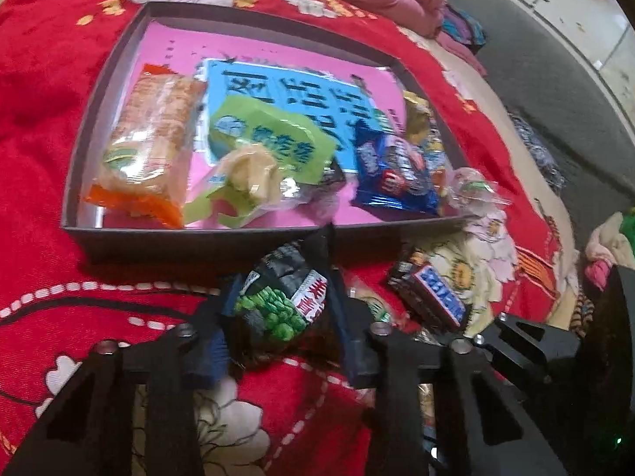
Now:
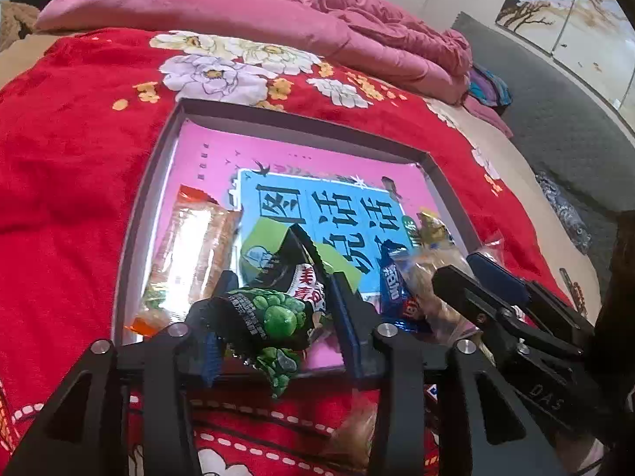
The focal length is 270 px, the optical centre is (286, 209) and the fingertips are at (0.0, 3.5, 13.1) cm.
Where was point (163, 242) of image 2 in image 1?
[125, 107]
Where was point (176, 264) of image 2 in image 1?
[138, 124]
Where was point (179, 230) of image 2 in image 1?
[142, 96]
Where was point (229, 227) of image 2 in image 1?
[193, 92]
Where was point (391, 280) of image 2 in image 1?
[366, 157]
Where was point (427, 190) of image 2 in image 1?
[398, 91]
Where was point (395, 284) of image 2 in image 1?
[371, 158]
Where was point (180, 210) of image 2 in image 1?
[142, 80]
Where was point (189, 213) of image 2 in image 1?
[151, 82]
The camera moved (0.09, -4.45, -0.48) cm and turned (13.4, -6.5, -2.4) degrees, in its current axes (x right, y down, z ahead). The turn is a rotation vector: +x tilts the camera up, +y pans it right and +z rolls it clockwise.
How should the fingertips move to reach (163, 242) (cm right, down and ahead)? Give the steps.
In image 1: (125, 107)
Lens distortion: too large to triangulate
Depth by eye ≈ 13.7 cm
Right of the camera ≈ -6.7 cm
Down from the camera ≈ 1.8 cm
Offset = (right, down, depth) - fingertips = (-6.7, 1.8, 13.7) - (0.0, 3.5, 13.1) = (-6.7, -1.7, 0.6) cm
Between the fingers? no
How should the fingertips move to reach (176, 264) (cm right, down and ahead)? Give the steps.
In image 1: (138, 124)
Lens distortion: too large to triangulate
Depth by eye ≈ 13.1 cm
Right of the camera ≈ -5.8 cm
Down from the camera ≈ 2.9 cm
Offset = (right, down, depth) - fingertips = (-5.8, 2.9, 13.1) - (0.0, 3.5, 13.1) = (-5.8, -0.6, 0.0) cm
Between the fingers? no
